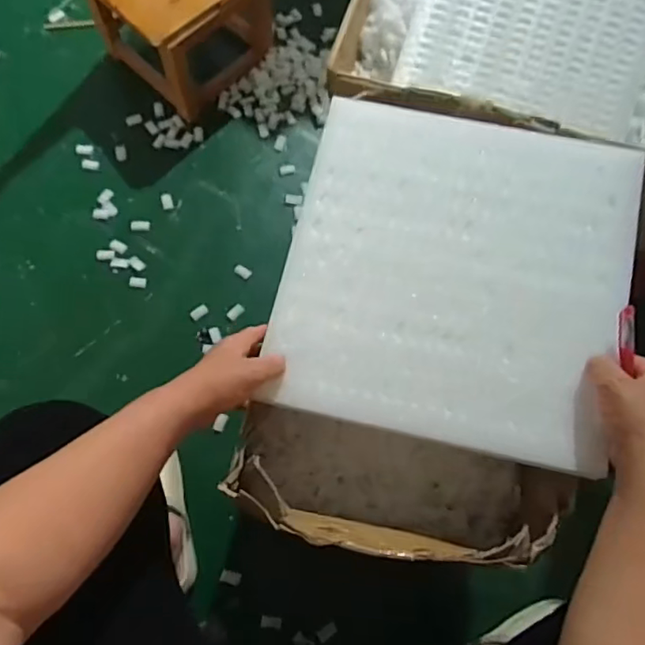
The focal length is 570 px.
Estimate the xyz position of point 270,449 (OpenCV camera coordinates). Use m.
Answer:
(-0.059, 0.146, 0.637)

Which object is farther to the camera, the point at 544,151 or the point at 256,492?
the point at 544,151

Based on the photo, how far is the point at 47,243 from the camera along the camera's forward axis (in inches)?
41.24

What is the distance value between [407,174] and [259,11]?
72.2 centimetres

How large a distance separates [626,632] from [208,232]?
35.16 inches

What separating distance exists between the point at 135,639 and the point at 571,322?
1.598 ft

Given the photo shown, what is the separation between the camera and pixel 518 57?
85.0cm

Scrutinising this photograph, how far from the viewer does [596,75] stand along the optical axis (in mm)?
854

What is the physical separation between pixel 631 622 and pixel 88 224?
1011 millimetres

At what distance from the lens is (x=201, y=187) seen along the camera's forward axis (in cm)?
110.9

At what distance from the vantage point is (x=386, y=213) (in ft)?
1.936

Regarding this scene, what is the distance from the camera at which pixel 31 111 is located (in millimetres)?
1155

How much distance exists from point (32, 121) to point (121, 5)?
285mm

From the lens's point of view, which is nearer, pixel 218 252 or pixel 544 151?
pixel 544 151

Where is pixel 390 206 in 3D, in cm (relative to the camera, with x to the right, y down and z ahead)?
(6.9, -11.5, 59.3)

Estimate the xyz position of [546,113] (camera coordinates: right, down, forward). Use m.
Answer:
(0.322, -0.296, 0.856)

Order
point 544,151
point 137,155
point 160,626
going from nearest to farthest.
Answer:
point 160,626 → point 544,151 → point 137,155

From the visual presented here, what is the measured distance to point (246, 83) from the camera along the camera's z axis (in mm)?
1179

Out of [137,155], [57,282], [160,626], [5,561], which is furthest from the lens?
[137,155]

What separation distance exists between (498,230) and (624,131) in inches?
16.80

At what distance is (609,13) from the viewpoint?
2.791 ft

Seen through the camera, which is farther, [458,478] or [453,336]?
[458,478]

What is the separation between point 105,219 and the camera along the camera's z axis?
1.065 m
